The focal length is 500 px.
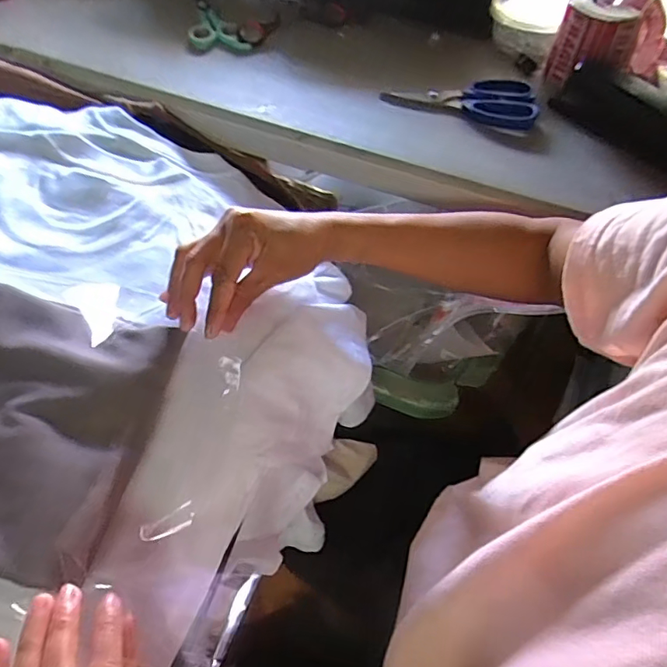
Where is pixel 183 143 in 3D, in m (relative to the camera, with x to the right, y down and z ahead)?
(-0.157, -0.200, 0.529)

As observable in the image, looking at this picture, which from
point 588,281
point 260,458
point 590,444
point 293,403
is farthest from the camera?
point 293,403

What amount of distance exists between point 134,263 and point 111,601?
0.265m

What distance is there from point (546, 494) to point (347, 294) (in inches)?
10.32

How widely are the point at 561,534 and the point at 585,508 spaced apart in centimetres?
2.2

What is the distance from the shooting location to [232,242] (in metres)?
0.352

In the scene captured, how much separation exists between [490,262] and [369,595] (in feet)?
1.269

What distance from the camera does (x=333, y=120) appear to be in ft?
1.739

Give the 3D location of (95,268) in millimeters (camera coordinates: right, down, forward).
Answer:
(-205, -56, 433)

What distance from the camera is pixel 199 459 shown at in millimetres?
357

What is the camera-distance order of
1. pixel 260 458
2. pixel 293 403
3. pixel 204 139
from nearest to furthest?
pixel 260 458 < pixel 293 403 < pixel 204 139

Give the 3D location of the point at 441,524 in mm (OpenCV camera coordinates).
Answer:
(92, 162, 423)

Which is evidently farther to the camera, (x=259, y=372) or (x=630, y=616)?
(x=259, y=372)

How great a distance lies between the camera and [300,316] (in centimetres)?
41.1

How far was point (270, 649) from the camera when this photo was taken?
0.513 metres

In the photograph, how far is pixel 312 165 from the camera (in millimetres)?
523

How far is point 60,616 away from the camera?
0.842ft

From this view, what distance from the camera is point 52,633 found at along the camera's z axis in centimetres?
24.9

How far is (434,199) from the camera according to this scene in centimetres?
49.2

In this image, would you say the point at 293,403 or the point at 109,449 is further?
the point at 293,403

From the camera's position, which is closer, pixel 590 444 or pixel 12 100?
pixel 590 444

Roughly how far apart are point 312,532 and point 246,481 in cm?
15.5

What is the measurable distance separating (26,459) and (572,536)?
315 mm
